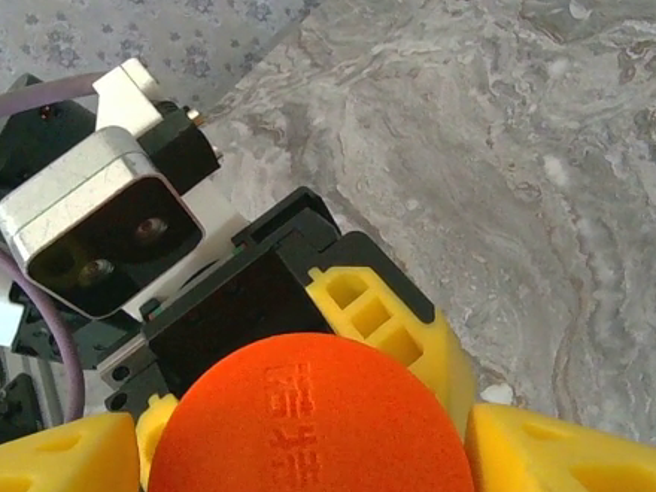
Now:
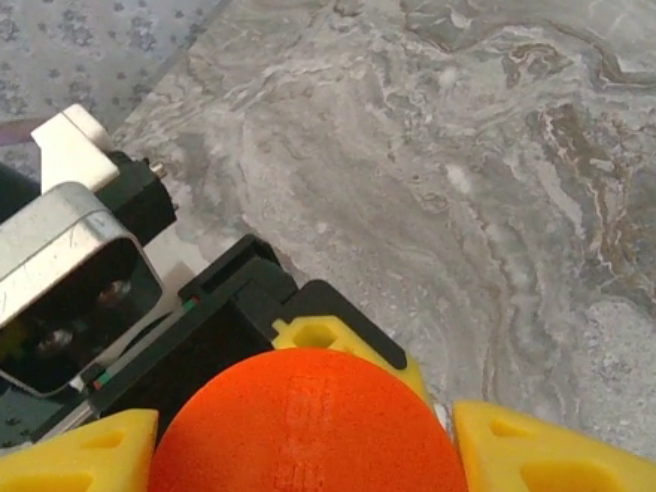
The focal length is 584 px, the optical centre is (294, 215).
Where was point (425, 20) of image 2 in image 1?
[542, 8]
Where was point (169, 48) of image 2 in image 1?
[282, 20]
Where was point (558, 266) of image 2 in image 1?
[648, 267]
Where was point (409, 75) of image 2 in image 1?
[517, 63]
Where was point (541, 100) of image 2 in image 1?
[655, 99]
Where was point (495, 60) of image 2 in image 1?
[611, 54]
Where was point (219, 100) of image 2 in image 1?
[326, 74]
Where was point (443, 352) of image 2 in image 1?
[517, 336]
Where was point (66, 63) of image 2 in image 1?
[186, 27]
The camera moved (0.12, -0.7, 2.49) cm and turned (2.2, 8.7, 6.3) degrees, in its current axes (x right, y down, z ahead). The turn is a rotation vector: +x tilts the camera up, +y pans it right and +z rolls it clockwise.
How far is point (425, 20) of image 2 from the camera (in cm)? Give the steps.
Match in image 1: (542, 8)
Lens distortion: small
Corrected for the turn = (542, 8) rotated by (-2.2, -8.7, -6.3) degrees = (420, 22)
Parallax in x = 420 - 425 = -5 px, too small to triangulate
Estimated depth ≈ 55.7 cm
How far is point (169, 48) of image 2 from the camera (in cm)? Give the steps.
Match in image 1: (282, 20)
Lens distortion: small
Corrected for the turn = (282, 20) rotated by (-2.2, -8.7, -6.3) degrees = (173, 49)
Parallax in x = 173 - 169 = 4 px, too small to triangulate
Estimated depth ≈ 79.5 cm
